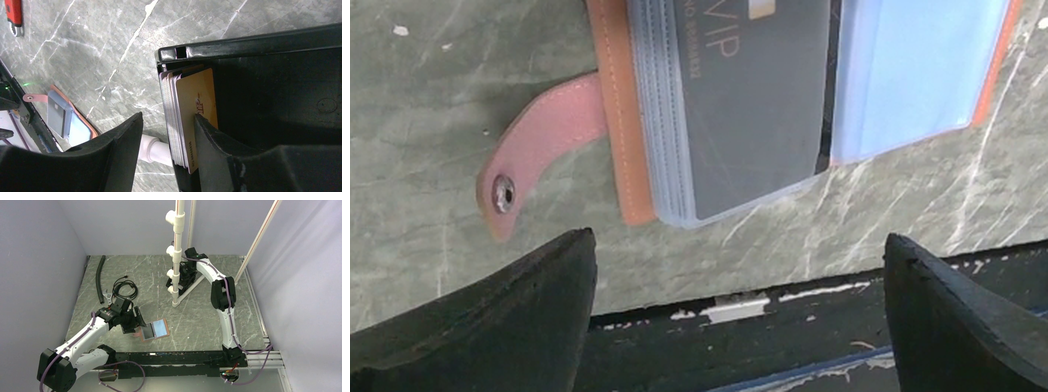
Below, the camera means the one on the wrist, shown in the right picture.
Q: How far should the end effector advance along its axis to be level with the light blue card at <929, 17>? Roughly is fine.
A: Roughly 10 cm.
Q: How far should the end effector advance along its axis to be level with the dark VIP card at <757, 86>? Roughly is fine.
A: Roughly 6 cm.
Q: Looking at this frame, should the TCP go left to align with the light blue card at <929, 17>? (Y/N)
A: N.
